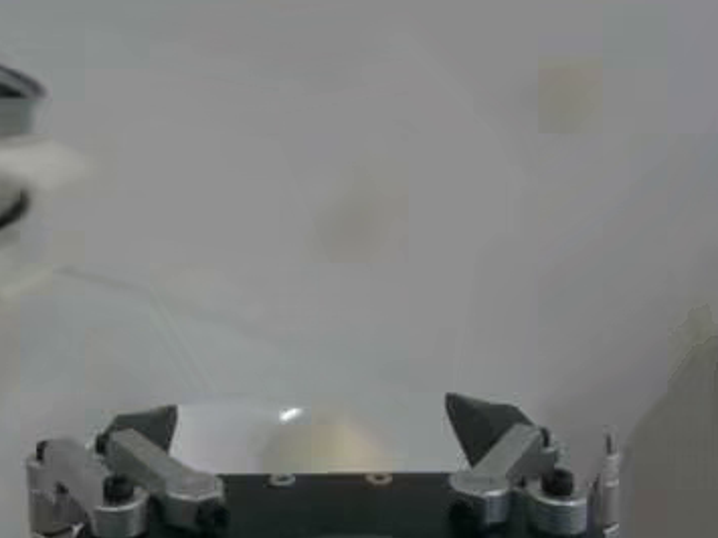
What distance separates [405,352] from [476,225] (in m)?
0.147

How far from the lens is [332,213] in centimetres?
65.8

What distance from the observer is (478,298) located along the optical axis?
68.5 centimetres

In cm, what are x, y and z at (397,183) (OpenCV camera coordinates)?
(3.5, -8.3, 65.5)

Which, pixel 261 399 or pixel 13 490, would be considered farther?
pixel 261 399

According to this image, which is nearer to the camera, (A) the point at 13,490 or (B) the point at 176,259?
(A) the point at 13,490

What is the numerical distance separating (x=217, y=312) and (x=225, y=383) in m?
0.074

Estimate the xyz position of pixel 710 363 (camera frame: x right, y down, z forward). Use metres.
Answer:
(0.351, 0.094, 0.712)

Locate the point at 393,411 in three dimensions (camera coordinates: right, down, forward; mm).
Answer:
(34, 148, 703)

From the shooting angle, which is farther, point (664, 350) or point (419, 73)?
point (664, 350)

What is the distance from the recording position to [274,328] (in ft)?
2.236

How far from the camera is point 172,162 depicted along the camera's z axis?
25.18 inches

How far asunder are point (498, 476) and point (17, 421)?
1.241 ft

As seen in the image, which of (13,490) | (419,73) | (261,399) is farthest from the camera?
(261,399)

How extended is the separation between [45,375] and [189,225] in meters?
0.216

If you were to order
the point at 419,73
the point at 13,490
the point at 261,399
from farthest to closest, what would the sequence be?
the point at 261,399 → the point at 419,73 → the point at 13,490

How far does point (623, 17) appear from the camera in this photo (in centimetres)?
63.1

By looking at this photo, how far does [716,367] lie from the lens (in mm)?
714

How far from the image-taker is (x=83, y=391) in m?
0.498

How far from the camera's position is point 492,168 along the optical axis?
657mm

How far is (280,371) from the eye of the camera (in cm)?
69.2

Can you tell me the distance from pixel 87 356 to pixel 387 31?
0.399 meters

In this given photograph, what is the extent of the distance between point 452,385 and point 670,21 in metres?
0.399
